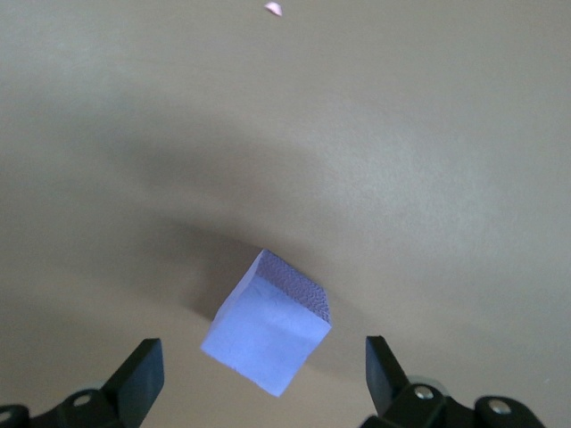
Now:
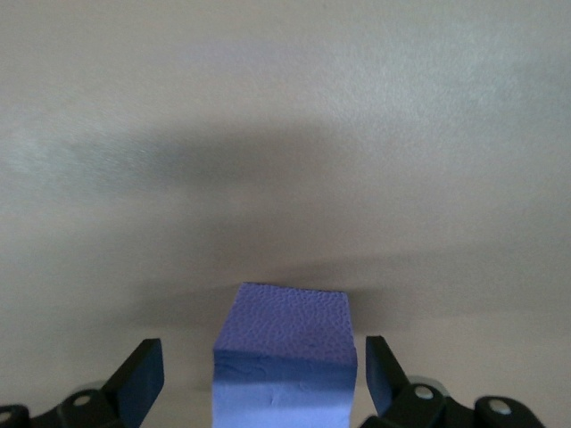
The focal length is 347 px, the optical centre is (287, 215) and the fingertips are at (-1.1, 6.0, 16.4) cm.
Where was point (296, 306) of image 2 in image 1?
[296, 282]
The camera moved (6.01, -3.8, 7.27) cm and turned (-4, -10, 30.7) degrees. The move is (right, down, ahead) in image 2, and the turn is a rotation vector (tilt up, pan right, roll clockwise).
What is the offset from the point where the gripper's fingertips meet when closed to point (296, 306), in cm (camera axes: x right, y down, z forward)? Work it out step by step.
Same point in image 1: (296, 282)
Lens distortion: small
Corrected for the turn = (296, 282) rotated by (4, 10, -30.7) degrees = (382, 229)
Disparity in x = 382 − 296 = 86 px
Pixels from centre = 382 − 287 = 95 px
Depth = (focal length × move right − pixels from centre × move ahead) / disparity = (347 × 6.01 − 95 × 7.27) / 86 = (2085.47 − 690.65) / 86 = 1394.82 / 86 = 16.2 cm
Right of the camera = (x − centre x) × depth / focal length = (296 − 287) × 16.2 / 347 = 0.4 cm
Down from the camera = (y − centre y) × depth / focal length = (306 − 215) × 16.2 / 347 = 4.2 cm
Offset = (right, down, depth) − fingertips = (0.4, 4.2, 16.2) − (-1.1, 6.0, 16.4) = (1.5, -1.8, -0.2) cm
Would the fingertips close on that exact spot? maybe
